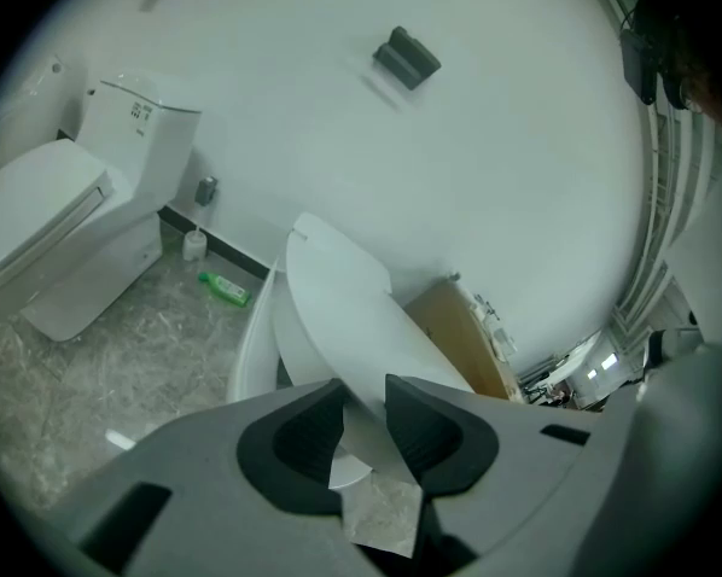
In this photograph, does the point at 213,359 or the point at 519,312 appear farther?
the point at 519,312

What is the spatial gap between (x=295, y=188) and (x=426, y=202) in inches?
19.90

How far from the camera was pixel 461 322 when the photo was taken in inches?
28.45

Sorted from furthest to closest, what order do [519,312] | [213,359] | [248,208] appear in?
[519,312]
[248,208]
[213,359]

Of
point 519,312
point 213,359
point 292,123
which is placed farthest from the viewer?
point 519,312

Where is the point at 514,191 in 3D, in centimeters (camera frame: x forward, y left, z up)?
(60.4, -67.2, 42.7)

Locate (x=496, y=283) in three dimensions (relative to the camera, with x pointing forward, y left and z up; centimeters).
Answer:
(96.1, -82.1, 3.4)

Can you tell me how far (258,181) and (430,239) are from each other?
0.739 metres

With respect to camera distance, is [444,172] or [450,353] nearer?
[444,172]

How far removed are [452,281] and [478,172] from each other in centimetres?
49.4

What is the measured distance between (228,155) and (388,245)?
2.401 feet

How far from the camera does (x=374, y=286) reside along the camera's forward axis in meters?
0.593

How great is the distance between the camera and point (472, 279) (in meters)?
0.935

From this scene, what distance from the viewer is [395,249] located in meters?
0.803

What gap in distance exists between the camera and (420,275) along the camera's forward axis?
90.8 cm

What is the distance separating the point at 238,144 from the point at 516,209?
3.842ft

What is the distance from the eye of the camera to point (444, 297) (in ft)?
2.820

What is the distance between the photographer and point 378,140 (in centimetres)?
51.2

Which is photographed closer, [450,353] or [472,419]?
[472,419]

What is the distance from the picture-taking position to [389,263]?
85.4 centimetres

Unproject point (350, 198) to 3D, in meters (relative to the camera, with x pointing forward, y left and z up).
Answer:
(0.646, 0.038, 0.339)

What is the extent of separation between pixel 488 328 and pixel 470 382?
0.437 m

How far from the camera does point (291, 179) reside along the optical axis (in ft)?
1.913
